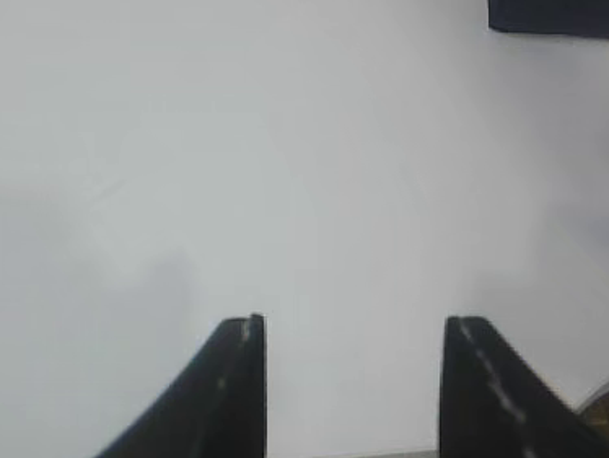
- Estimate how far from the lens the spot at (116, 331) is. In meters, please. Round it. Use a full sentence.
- The depth of the spot at (116, 331) is 0.35 meters.
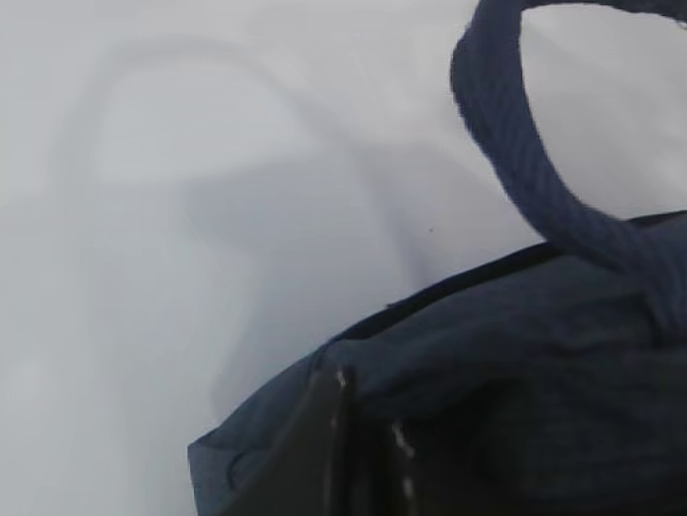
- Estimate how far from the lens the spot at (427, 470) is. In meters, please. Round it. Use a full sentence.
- The depth of the spot at (427, 470) is 0.08 meters.
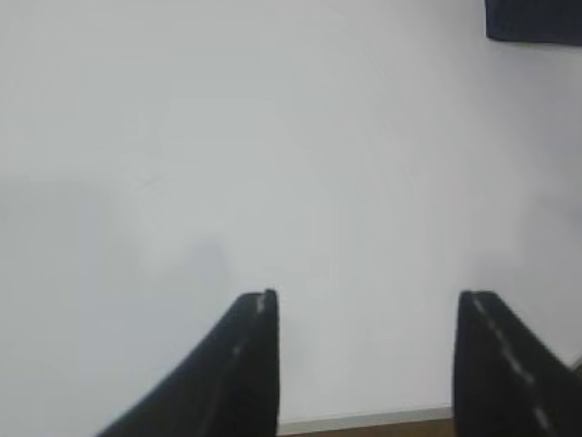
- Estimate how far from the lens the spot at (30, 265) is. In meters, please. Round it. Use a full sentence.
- The depth of the spot at (30, 265) is 0.37 meters.
